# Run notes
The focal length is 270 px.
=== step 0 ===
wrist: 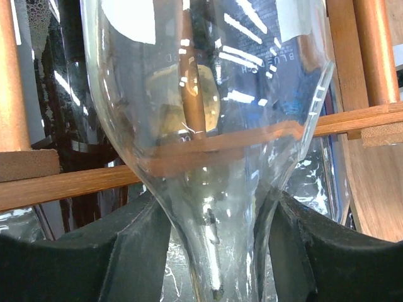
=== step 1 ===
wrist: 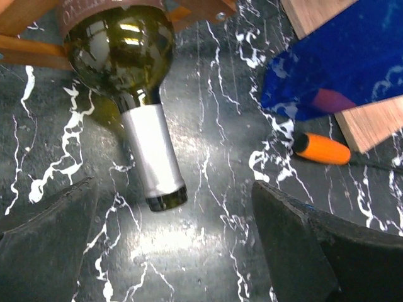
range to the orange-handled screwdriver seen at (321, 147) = 29.5 centimetres
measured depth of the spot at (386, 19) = 17.9 centimetres
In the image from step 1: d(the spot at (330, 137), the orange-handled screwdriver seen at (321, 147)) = 4.8 centimetres
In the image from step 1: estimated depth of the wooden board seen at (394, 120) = 34.7 centimetres
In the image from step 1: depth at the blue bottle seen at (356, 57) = 20.1 centimetres
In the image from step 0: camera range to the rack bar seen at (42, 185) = 9.2 centimetres
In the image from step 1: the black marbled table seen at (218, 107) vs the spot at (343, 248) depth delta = 21.9 centimetres
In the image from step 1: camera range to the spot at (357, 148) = 32.8 centimetres
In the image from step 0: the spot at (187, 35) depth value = 9.4 centimetres
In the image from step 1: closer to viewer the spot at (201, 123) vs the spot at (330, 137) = the spot at (201, 123)
